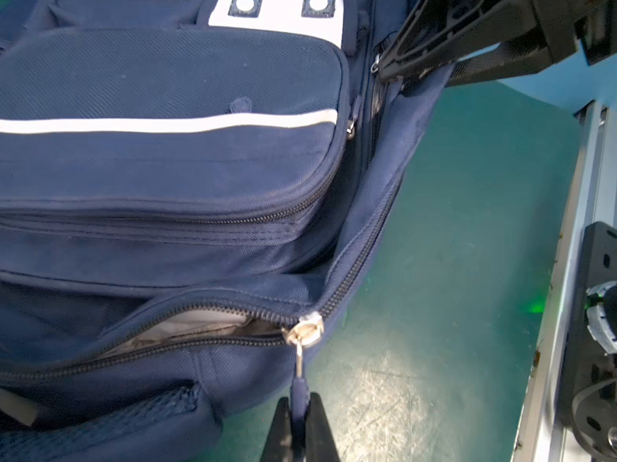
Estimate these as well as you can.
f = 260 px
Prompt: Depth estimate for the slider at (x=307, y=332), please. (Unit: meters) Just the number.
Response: 0.099

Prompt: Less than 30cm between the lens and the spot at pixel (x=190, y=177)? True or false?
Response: true

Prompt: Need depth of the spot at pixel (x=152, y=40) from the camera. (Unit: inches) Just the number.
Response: 6.9

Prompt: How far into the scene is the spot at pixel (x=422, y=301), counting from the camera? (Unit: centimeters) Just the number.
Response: 21.0

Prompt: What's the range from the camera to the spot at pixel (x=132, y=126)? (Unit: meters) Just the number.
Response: 0.140

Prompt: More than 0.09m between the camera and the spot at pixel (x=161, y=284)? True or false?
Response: true

